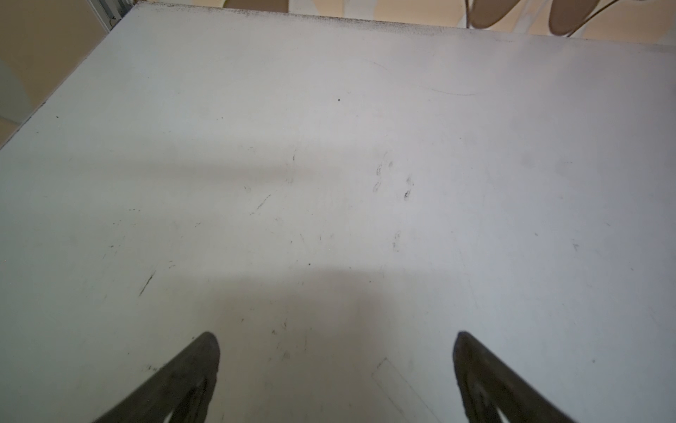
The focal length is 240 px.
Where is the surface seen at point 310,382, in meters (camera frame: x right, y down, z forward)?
(-0.014, 0.084, 0.123)

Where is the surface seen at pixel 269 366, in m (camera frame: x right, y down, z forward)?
(-0.036, 0.078, 0.125)

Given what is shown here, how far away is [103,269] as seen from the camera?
143 millimetres

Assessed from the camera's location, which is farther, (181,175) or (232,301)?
(181,175)

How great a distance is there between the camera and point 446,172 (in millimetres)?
201

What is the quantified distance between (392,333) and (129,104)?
28.4 cm

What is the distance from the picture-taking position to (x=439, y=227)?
0.174 m

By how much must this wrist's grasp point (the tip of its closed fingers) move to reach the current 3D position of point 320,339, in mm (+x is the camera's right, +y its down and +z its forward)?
(-8, 17, 39)

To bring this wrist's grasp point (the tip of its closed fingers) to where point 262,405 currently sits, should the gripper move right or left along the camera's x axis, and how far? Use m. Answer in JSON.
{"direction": "left", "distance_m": 0.037}

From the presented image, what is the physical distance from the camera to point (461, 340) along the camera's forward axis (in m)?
0.090

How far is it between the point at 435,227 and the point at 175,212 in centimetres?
18.6

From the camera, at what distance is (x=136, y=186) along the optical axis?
17.3 cm

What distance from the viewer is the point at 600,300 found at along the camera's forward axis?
6.12 inches

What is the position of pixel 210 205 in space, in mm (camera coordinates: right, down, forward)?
(-91, -3, 170)

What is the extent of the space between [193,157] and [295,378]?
6.60 inches

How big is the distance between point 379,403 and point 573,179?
23.6 centimetres

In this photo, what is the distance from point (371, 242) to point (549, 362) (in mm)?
119

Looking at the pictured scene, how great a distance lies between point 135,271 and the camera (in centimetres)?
14.4

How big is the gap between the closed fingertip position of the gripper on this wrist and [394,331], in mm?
58

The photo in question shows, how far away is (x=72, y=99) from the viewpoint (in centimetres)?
21.4

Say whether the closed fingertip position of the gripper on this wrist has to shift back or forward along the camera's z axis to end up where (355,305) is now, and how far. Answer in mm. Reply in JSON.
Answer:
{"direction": "forward", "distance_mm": 49}

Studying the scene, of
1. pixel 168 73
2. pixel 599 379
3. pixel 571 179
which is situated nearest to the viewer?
pixel 599 379

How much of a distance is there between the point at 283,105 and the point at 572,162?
0.903 feet

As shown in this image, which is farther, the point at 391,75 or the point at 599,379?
the point at 391,75

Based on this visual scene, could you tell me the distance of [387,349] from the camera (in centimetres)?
13.3

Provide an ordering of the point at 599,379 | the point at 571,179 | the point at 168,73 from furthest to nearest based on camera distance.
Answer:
1. the point at 168,73
2. the point at 571,179
3. the point at 599,379

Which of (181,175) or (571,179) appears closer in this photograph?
(181,175)
